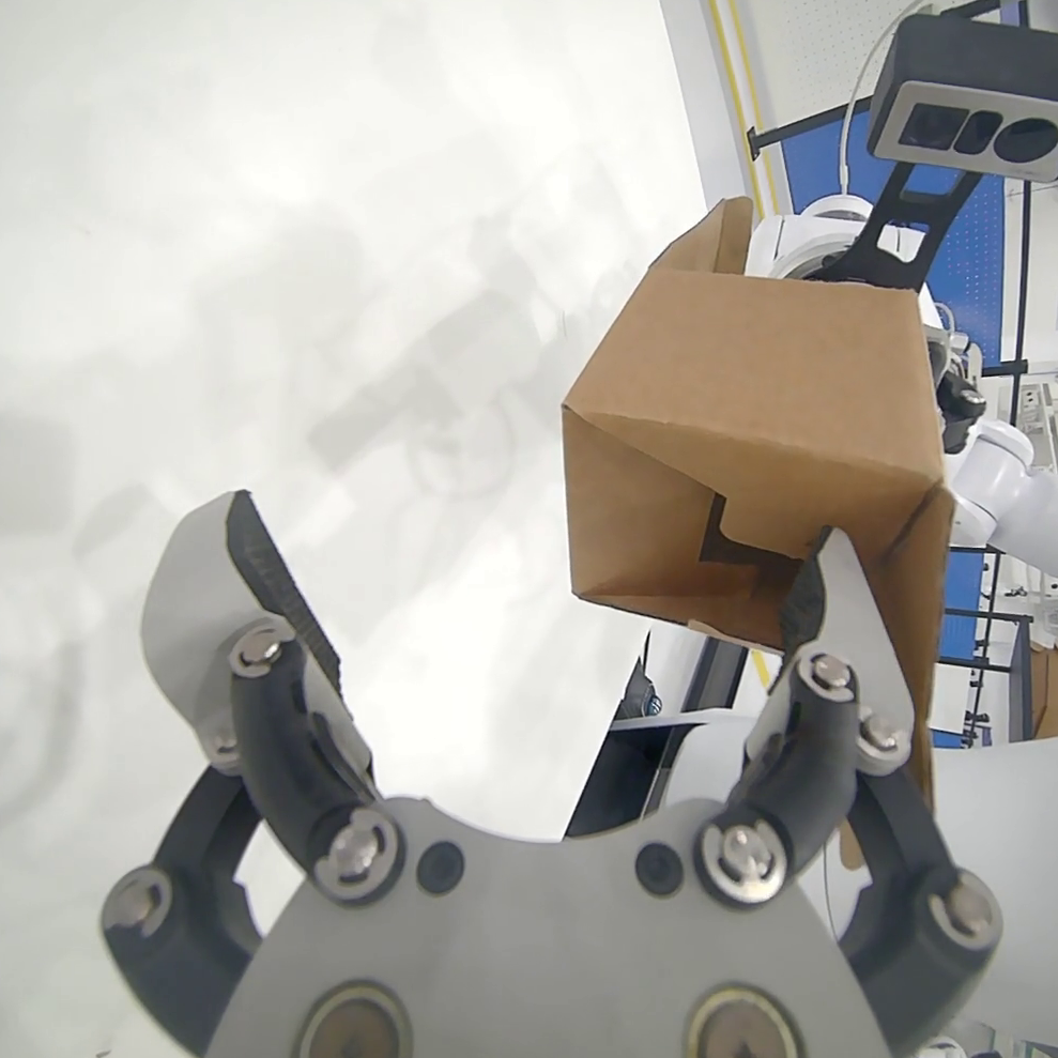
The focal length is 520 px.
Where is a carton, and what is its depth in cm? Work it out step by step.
Pixel: (761, 425)
Opposite edges: (588, 360), (945, 553)
Size in the image = sqrt((945 - 588)^2 + (553 - 360)^2) = 406 px
Real size: about 9.0 cm
Distance = focal length * real size / size in the image = 520 * 9.0 / 406 = 11.5 cm
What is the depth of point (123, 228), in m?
0.160
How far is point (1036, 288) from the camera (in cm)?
424.2
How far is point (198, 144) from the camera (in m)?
0.178
